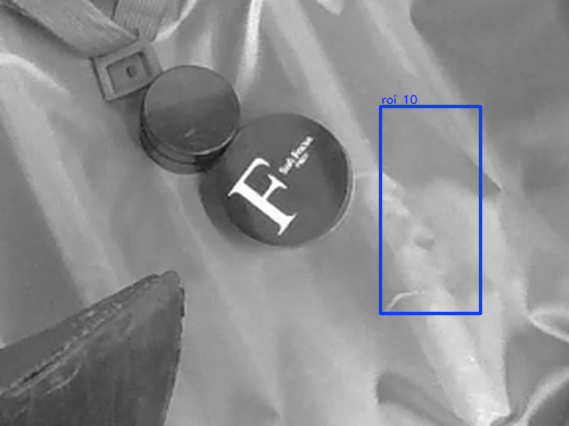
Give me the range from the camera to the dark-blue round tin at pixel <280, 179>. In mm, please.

About 370 millimeters.

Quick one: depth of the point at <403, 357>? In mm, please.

Looks like 383 millimeters.

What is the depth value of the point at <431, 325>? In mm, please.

It's 385 millimeters away.

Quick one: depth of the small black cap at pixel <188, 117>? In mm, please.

Depth: 375 millimeters.

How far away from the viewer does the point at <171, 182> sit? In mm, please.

Around 388 millimeters.

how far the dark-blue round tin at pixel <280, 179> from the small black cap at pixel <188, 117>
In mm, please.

It comes to 52 millimeters.

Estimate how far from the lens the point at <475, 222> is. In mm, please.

That's 410 millimeters.

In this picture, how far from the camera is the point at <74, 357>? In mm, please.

107 millimeters from the camera.

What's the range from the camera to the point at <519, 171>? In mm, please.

I'd estimate 419 millimeters.

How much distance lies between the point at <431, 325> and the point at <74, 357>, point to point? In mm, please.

About 298 millimeters.

